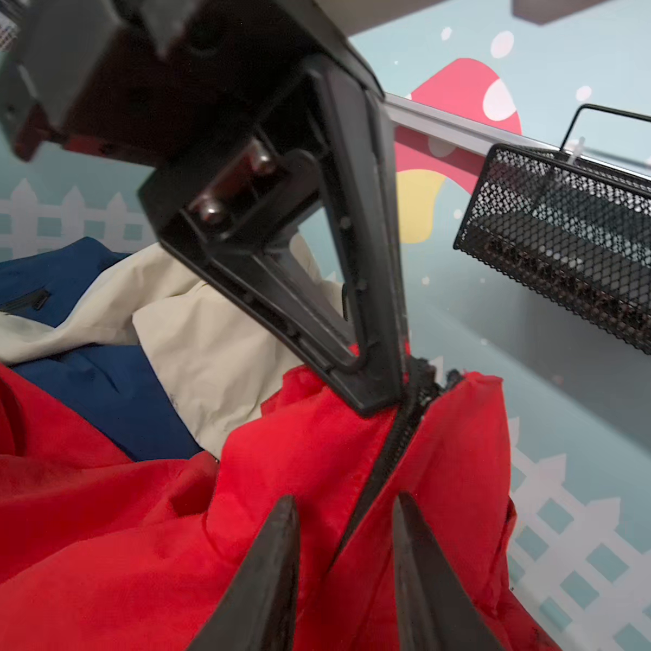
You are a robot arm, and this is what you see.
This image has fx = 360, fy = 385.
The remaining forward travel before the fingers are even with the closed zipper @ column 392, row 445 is 13 millimetres.
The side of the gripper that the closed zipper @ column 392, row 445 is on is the right.
